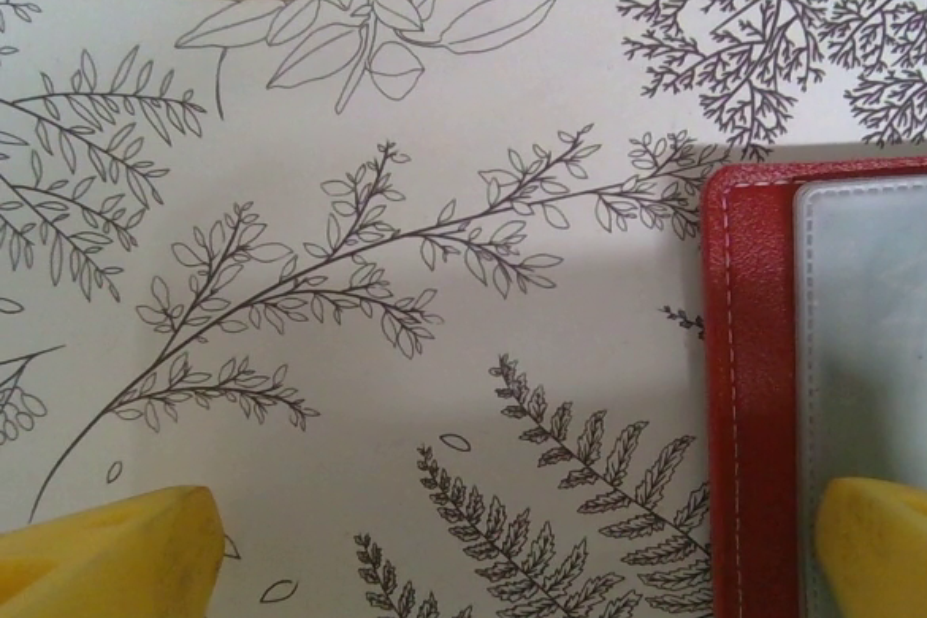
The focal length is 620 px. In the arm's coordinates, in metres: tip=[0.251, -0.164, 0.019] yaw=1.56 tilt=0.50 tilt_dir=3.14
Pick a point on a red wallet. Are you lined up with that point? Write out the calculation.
Red wallet: pixel (748, 197)
Where the gripper would land: (524, 495)
Error right in the image ~ 0.034 m
Error up in the image ~ 0.047 m
Image right, in the arm's axes = (cos(yaw), sin(yaw)) = (cos(1.56), sin(1.56)) = (0.011, 1.000)
Image up, in the arm's axes = (-sin(yaw), cos(yaw)) = (-1.000, 0.011)
Move = error right * image right + error up * image up = 0.034 * (0.011, 1.000) + 0.047 * (-1.000, 0.011) = (-0.047, 0.035) m
Goal = tip + move = (0.251, -0.164) + (-0.047, 0.035) = (0.204, -0.129) m
Length of the move = sqrt((-0.047)**2 + 0.035**2) = 0.059 m
Lined up (within 0.02 m)? 0.059 >= 0.02, so no
